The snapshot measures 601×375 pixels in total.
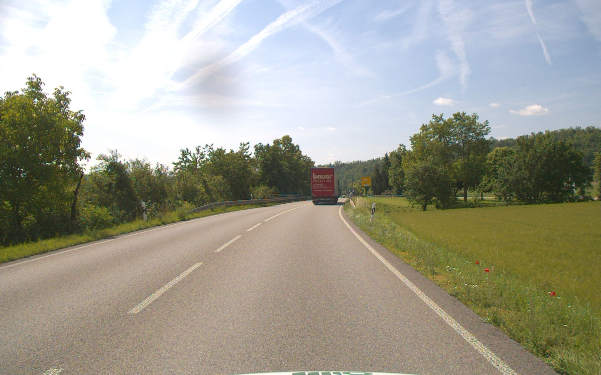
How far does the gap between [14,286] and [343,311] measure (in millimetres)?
5355

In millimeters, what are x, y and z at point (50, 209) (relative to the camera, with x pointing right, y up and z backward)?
(-9459, -886, -18741)

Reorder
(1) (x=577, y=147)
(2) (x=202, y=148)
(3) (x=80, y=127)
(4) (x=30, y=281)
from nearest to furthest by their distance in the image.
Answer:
(4) (x=30, y=281) < (3) (x=80, y=127) < (2) (x=202, y=148) < (1) (x=577, y=147)

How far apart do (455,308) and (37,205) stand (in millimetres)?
16900

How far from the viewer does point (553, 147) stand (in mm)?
67160

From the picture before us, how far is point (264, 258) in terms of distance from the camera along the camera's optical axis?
1075cm

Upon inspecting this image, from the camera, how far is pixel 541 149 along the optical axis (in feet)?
219

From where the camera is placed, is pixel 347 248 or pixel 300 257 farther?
pixel 347 248

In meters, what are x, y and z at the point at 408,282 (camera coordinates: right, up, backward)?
(1.68, -1.53, -8.25)

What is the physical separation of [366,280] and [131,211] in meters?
21.1

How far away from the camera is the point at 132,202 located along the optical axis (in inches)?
1082

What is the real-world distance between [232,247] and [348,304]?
671 cm

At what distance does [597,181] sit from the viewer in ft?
230

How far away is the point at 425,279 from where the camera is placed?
28.1ft

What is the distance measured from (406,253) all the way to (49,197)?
527 inches

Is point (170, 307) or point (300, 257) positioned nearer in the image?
point (170, 307)

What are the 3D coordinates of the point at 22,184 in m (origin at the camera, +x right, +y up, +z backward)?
(-9.41, -0.01, -16.78)

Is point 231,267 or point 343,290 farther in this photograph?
point 231,267

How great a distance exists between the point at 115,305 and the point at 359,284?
3.62 meters

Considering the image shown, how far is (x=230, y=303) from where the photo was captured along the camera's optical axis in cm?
664

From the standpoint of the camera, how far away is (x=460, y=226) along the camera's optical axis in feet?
108

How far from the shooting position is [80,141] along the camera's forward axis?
65.3 ft

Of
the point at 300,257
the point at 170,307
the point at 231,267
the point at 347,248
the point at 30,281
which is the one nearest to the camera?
the point at 170,307
